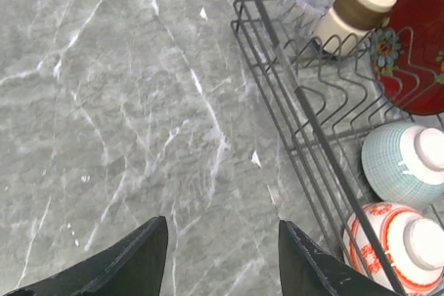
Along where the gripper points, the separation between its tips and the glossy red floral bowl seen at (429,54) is 0.32 m.
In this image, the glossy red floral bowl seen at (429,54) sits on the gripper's right.
